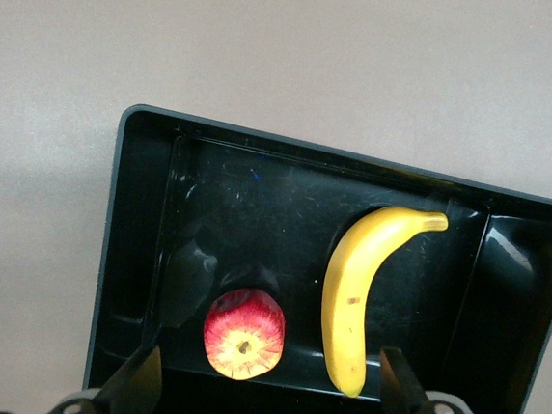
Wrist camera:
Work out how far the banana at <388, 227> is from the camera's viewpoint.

31.2 cm, roughly.

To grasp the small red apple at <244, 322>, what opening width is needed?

Somewhere near 6.3 cm.

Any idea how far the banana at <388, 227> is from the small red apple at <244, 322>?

Roughly 14.0 cm.

